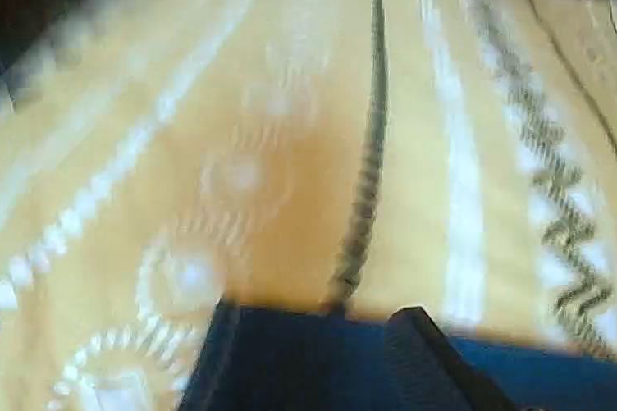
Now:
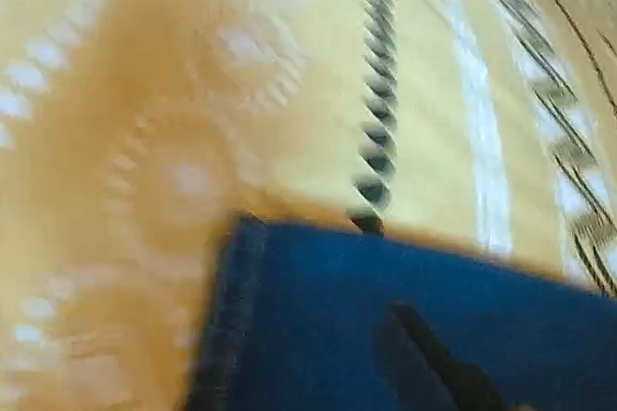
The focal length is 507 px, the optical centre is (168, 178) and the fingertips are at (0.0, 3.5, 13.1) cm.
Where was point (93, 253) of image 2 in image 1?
[122, 323]
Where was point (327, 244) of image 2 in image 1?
[298, 322]
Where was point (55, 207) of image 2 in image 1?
[98, 293]
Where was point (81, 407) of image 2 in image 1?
out of view
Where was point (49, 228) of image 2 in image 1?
[93, 306]
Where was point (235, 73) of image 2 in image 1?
[243, 196]
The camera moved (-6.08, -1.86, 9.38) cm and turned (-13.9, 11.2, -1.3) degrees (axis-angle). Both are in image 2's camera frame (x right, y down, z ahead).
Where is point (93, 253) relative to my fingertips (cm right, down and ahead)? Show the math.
Same point in image 1: (122, 323)
Lens distortion: small
With the camera's turn undone = (122, 323) rotated by (13.9, -11.2, 1.3) degrees = (20, 197)
Parallax in x = 20 - 93 = -73 px
Pixels from centre = 20 - 168 = -148 px
Depth = (focal length · move right - pixels from centre · move ahead) / parallax = (507 · (-6.08) - (-148) · 9.38) / (-73) = (-3082.56 - (-1388.24)) / (-73) = -1694.32 / (-73) = 23.2 cm
Right of the camera = (x - centre x) · depth / focal length = (93 - 168) · 23.2 / 507 = -3.4 cm
Down from the camera = (y - centre y) · depth / focal length = (253 - 178) · 23.2 / 507 = 3.4 cm
From the fingertips = (right, down, depth) - fingertips = (-3.4, 3.4, 23.2) - (0.0, 3.5, 13.1) = (-3.4, -0.1, 10.1) cm
Is that point where the fingertips would close? no
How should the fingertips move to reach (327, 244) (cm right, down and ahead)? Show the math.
Same point in image 1: (298, 322)
Lens distortion: small
With the camera's turn undone = (298, 322) rotated by (13.9, -11.2, 1.3) degrees = (191, 194)
Parallax in x = 191 - 327 = -136 px
Pixels from centre = 191 - 168 = 23 px
Depth = (focal length · move right - pixels from centre · move ahead) / parallax = (507 · (-6.08) - 23 · 9.38) / (-136) = (-3082.56 - 215.74) / (-136) = -3298.3 / (-136) = 24.3 cm
Right of the camera ≈ 7.9 cm
Down from the camera ≈ 3.3 cm
From the fingertips = (right, down, depth) - fingertips = (7.9, 3.3, 24.3) - (0.0, 3.5, 13.1) = (7.9, -0.2, 11.2) cm
Is that point where the fingertips would close? no
